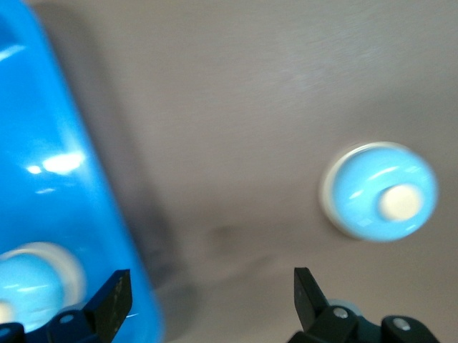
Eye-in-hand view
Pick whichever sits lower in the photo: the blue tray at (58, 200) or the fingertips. In the photo, the fingertips appear lower than the blue tray at (58, 200).
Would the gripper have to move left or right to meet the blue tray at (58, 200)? Left!
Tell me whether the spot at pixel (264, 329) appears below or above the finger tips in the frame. In the frame, the spot at pixel (264, 329) is below the finger tips.
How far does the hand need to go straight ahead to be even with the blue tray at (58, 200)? 4.7 centimetres in the pointing direction.
